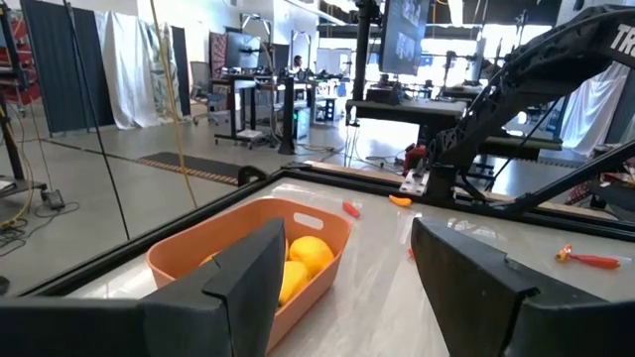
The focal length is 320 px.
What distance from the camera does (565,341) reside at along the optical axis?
0.048 m

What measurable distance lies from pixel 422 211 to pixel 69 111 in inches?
214.35

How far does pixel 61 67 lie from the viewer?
4274 millimetres

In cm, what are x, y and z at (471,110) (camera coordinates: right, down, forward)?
(24.7, -11.5, 52.2)

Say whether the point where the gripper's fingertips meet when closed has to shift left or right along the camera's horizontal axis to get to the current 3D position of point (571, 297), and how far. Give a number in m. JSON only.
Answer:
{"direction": "right", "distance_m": 0.035}

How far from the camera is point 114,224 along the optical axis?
2277mm

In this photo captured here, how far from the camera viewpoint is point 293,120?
4448 mm

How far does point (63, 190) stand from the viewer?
9.080 ft

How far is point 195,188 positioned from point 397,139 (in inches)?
120.60

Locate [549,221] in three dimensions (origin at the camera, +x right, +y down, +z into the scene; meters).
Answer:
(0.432, 0.076, 0.600)

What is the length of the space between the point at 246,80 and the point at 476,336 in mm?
4710

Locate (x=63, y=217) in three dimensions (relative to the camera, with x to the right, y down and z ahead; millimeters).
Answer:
(-1872, 266, 2324)

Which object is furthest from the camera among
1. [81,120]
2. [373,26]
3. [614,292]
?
[81,120]

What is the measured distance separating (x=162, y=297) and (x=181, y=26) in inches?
226.58

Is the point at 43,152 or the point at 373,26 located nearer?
the point at 373,26

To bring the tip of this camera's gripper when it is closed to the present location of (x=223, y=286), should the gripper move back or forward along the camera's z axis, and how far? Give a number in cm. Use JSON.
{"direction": "back", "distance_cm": 4.7}

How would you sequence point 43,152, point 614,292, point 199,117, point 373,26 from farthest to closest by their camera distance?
point 199,117, point 43,152, point 373,26, point 614,292

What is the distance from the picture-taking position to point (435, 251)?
0.089 metres

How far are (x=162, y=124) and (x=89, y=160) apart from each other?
215.2cm

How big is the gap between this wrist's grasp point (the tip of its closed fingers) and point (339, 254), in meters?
0.269

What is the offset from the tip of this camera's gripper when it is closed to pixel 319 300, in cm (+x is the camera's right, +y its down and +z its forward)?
(-1.0, 12.1, 26.6)

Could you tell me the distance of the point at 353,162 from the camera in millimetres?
3881

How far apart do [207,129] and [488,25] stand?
4.488 meters

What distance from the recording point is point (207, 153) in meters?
4.220

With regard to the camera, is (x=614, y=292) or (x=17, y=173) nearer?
(x=614, y=292)

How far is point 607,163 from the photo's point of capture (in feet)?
1.795

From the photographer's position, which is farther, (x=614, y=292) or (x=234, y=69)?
(x=234, y=69)
